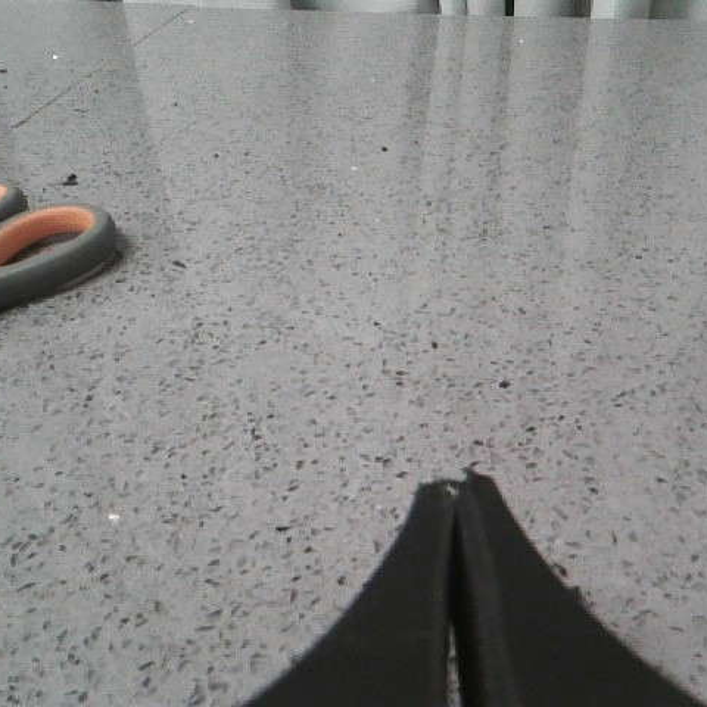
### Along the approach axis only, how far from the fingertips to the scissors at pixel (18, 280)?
12.7 centimeters

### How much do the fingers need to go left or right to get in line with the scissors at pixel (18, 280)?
left 14.0 centimeters

